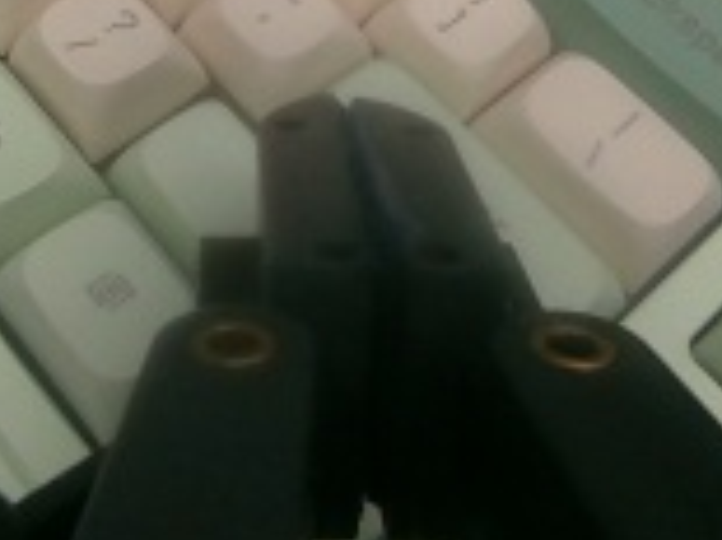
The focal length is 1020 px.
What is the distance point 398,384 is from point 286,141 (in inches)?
1.02

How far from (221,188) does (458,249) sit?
3.5 cm

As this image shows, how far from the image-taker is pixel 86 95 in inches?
4.36

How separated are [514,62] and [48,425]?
0.069 m

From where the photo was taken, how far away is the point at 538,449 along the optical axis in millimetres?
67

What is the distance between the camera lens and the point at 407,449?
8.1 centimetres

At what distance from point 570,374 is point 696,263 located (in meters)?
0.059

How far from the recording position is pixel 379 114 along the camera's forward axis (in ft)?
0.317

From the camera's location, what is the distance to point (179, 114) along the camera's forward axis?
0.375ft

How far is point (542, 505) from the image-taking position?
67 mm

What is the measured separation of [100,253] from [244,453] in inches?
1.87

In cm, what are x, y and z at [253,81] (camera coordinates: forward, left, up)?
(11.7, 1.3, 2.2)

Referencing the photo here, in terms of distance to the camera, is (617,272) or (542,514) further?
(617,272)

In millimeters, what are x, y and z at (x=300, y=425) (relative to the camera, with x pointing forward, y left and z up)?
(65, 4, -10)

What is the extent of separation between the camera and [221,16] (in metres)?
0.118

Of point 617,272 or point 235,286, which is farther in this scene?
point 617,272

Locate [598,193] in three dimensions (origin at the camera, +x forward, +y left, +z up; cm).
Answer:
(11.9, -2.7, 0.9)

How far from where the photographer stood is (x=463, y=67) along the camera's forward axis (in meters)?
0.122

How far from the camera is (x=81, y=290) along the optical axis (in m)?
0.102

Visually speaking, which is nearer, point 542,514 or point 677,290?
point 542,514
